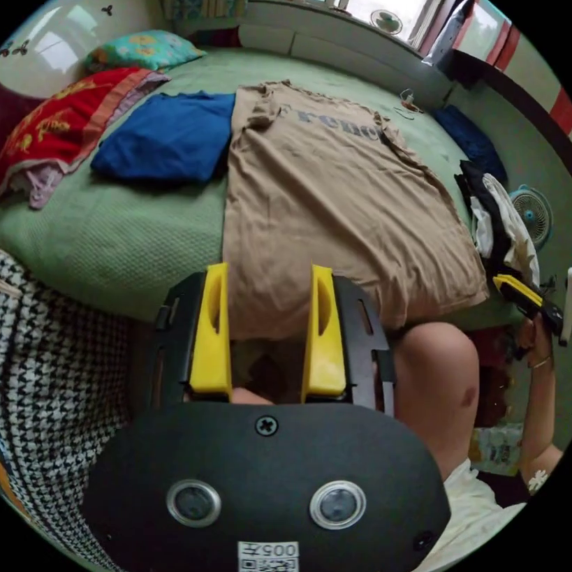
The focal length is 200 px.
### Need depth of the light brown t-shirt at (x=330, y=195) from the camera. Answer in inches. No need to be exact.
Looks like 11 inches.

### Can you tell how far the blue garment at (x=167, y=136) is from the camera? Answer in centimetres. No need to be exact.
Approximately 23 centimetres.

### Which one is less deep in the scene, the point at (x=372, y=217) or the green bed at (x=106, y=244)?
The green bed at (x=106, y=244) is in front.

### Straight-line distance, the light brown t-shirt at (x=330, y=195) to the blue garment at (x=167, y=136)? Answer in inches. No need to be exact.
Around 12 inches.

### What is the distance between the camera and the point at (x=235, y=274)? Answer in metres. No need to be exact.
Around 0.24 metres.

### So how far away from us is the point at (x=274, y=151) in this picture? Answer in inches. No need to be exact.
Somewhere near 11 inches.

